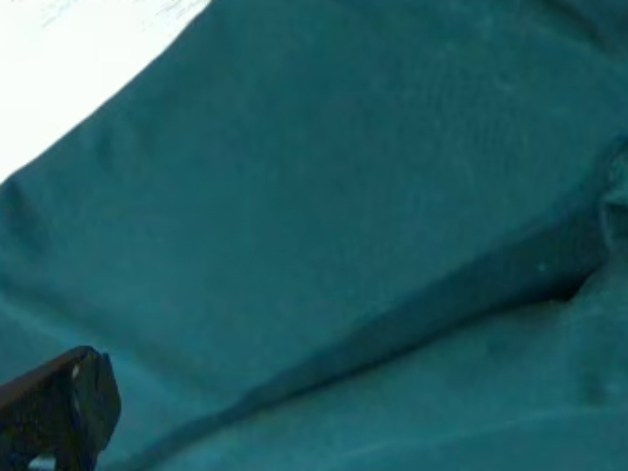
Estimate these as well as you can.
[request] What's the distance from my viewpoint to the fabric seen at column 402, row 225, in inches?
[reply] Maybe 10.2 inches.
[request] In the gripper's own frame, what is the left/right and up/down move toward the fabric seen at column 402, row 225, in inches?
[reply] The gripper should go 0.1 inches to the right and 2.5 inches down.
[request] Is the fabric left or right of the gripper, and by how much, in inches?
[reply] From here, 0.1 inches to the right.
